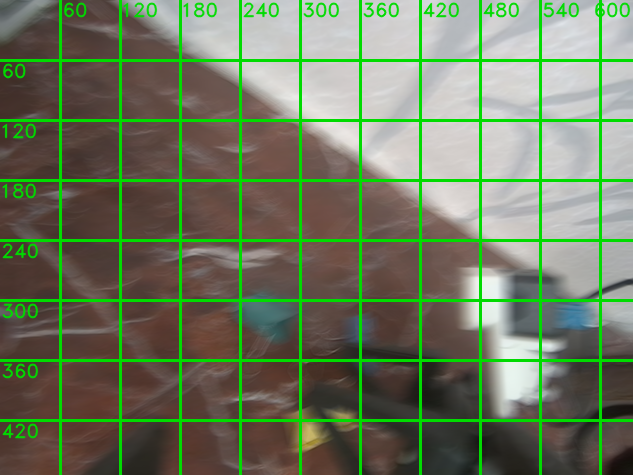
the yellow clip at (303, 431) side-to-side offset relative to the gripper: left 1.9 cm
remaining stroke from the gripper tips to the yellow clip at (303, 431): 10.8 cm
